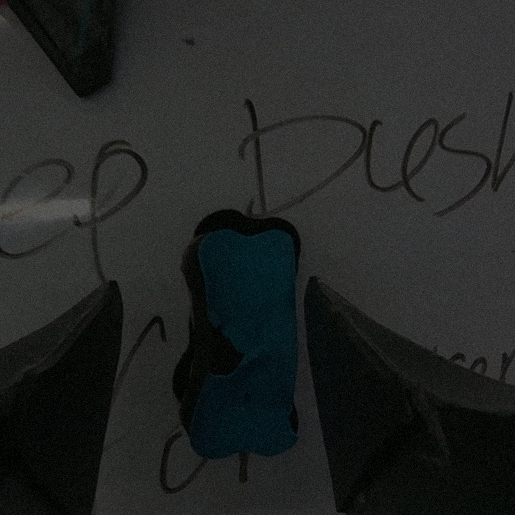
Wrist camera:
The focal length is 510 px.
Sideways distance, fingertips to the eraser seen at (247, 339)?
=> Right: 1.1 cm.
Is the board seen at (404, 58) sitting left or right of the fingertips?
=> Right.
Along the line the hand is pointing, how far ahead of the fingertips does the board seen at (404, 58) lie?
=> 9.8 cm.
